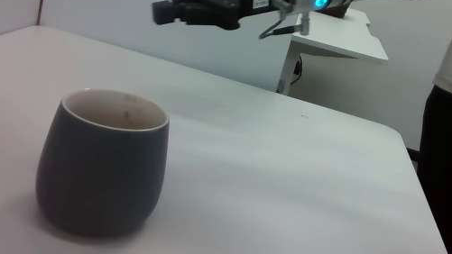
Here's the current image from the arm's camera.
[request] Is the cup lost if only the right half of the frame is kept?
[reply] Yes.
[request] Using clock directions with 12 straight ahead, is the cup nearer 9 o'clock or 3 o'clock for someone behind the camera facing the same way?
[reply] 9 o'clock.
